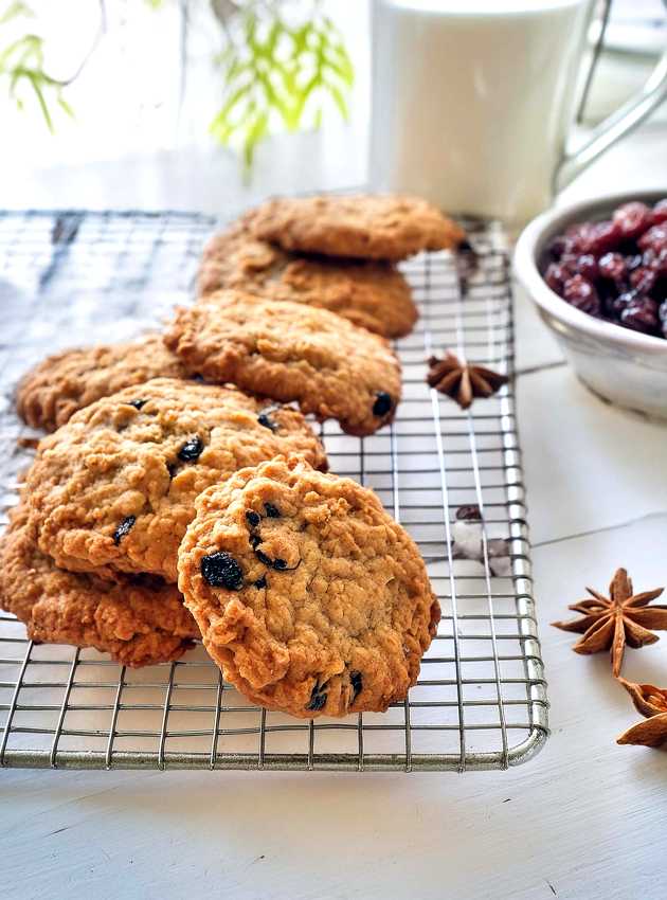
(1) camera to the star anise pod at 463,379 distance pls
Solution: roughly 49.3 cm
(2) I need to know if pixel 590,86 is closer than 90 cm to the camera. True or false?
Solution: true
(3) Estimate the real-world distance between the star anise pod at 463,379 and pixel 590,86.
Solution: roughly 22.6 cm
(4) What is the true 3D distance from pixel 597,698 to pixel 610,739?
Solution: roughly 1.4 cm
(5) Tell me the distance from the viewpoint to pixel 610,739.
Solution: roughly 39.5 cm
